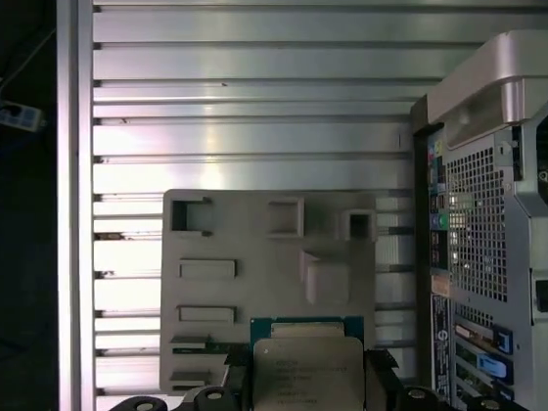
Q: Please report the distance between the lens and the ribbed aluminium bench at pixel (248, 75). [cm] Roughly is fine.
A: 41 cm
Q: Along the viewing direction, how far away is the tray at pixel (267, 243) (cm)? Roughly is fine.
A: 39 cm
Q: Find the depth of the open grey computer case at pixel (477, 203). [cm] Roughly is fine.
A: 30 cm
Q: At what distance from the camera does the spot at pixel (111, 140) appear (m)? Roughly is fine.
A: 0.41 m
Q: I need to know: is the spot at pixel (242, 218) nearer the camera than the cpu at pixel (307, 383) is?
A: nope
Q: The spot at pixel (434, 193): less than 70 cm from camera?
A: yep
